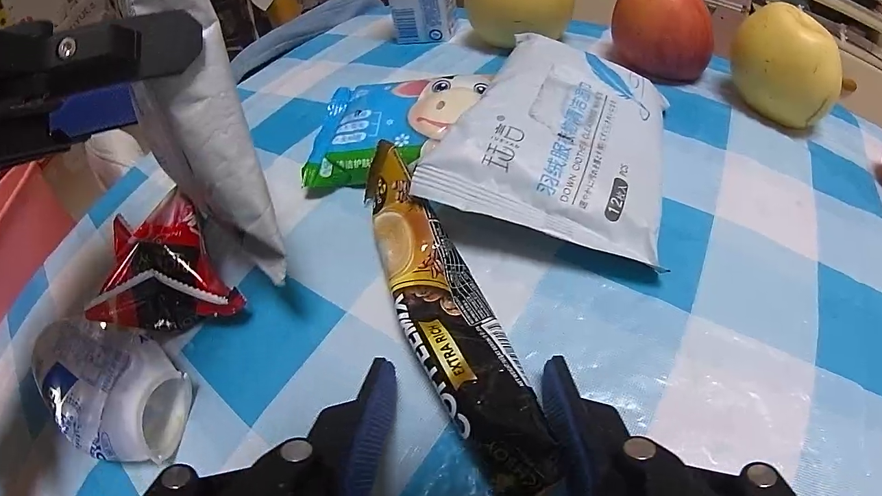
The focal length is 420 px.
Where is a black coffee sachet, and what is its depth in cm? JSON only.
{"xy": [451, 318], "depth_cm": 12.9}
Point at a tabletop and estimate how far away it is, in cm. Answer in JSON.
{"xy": [780, 359], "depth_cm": 11.9}
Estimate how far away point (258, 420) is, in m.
0.124
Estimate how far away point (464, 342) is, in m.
0.122
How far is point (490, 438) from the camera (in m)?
0.103
